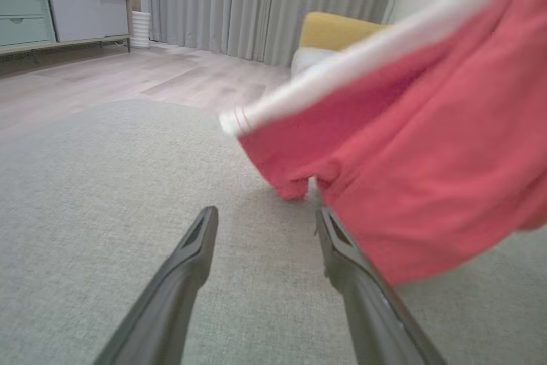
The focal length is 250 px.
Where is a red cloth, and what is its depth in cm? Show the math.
Pixel: (437, 147)
Endpoints: (406, 56), (503, 237)
Apparent span = sqrt((503 - 406)^2 + (237 - 56)^2) = 205 px
True span ≈ 12.3 cm
Depth = focal length * true span / apparent span = 250 * 12.3 / 205 = 15.0 cm
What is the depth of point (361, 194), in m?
0.175
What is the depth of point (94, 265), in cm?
16.1
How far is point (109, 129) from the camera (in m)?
0.318
